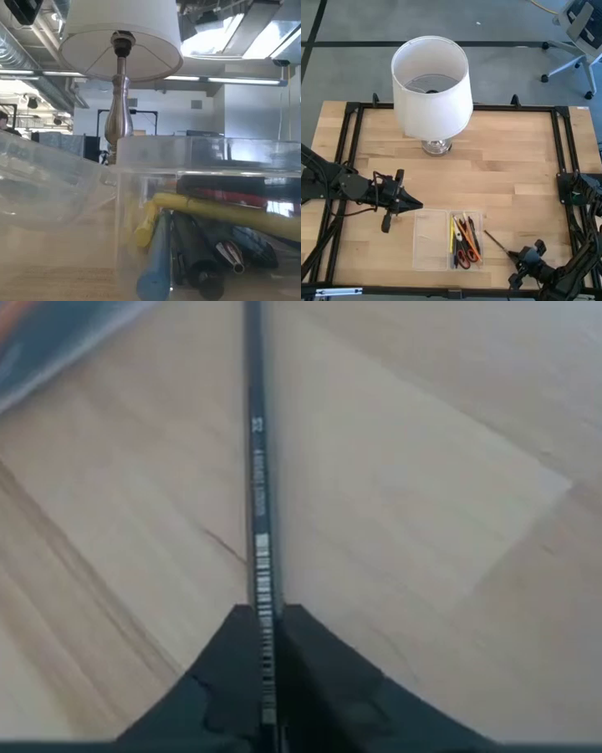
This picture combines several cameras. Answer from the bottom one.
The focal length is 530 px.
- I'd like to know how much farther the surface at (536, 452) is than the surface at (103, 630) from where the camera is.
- 23 millimetres.
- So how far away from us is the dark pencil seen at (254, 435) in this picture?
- 118 millimetres.
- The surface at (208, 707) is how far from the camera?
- 62 millimetres.
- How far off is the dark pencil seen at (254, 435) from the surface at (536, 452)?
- 60 millimetres.
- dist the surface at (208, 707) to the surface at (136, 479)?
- 66 millimetres.
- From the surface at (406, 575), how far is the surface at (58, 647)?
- 69 millimetres.
